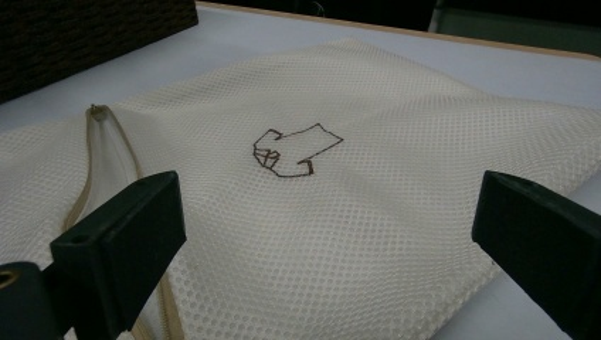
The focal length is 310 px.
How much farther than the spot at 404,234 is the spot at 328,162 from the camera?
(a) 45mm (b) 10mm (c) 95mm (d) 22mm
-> (a)
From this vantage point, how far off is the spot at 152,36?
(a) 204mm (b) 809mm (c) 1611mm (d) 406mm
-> (d)
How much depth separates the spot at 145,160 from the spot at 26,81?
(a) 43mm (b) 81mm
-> (b)
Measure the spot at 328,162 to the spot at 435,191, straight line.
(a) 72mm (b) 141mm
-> (a)
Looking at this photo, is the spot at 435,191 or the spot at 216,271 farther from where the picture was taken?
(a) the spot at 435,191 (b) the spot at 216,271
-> (a)
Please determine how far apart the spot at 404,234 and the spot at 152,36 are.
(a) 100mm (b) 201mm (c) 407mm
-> (c)
